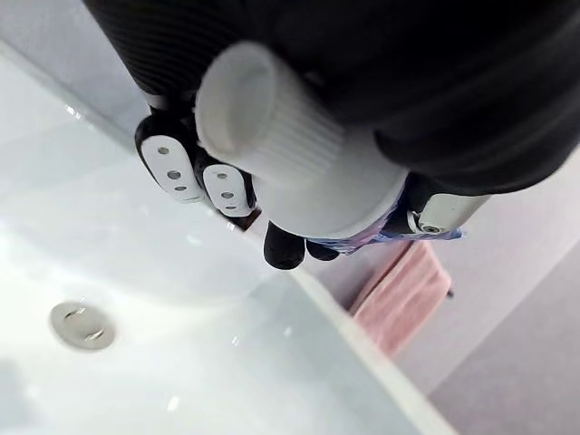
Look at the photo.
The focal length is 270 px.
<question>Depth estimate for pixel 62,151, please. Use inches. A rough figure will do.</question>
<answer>9 in</answer>
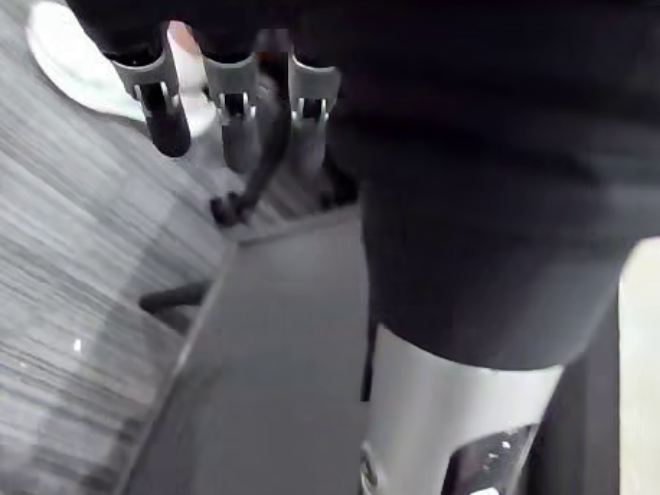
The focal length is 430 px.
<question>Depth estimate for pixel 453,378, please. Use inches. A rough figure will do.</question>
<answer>3 in</answer>
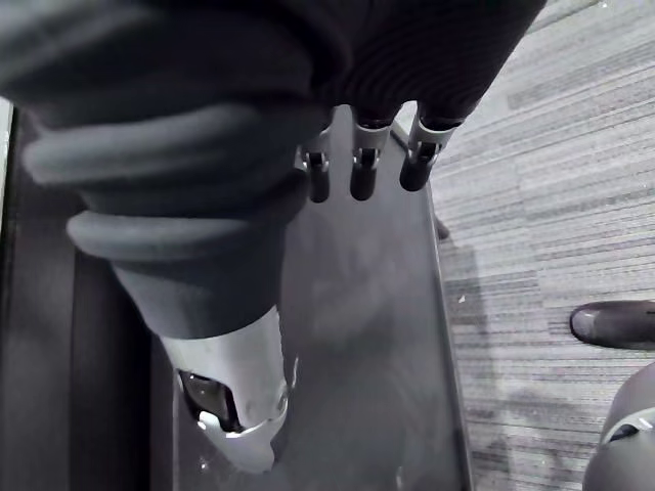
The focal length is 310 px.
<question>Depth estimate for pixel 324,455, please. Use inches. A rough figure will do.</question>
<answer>6 in</answer>
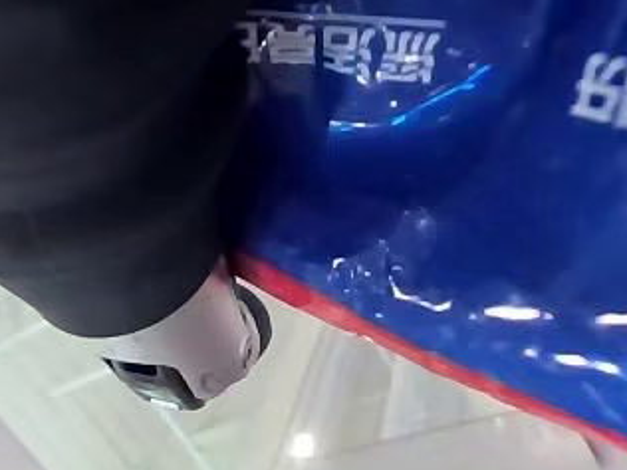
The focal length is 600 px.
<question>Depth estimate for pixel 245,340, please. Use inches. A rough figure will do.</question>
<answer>4 in</answer>
